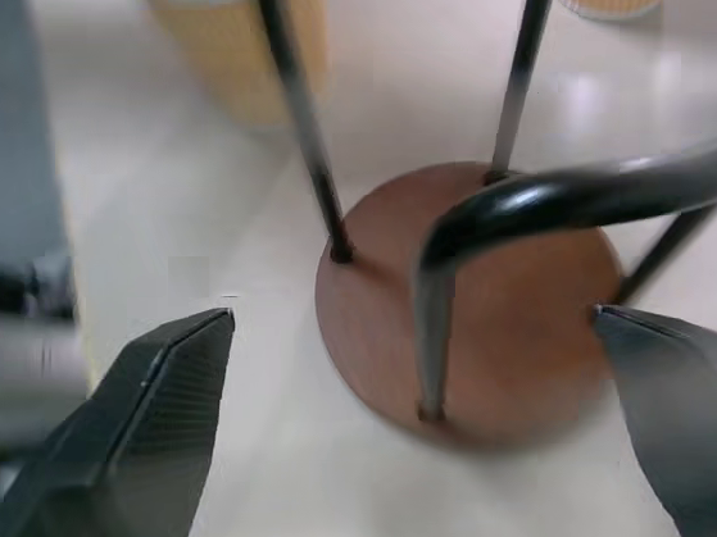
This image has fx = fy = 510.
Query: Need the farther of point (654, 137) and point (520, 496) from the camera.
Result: Point (654, 137).
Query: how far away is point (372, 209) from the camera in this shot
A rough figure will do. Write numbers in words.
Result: Twenty centimetres.
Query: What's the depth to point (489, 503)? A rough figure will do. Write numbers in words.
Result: Fourteen centimetres.
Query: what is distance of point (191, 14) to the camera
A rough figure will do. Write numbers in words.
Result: Eighteen centimetres.
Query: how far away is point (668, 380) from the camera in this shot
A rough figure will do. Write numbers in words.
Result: Eight centimetres.
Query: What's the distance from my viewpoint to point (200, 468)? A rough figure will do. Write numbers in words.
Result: Eight centimetres.
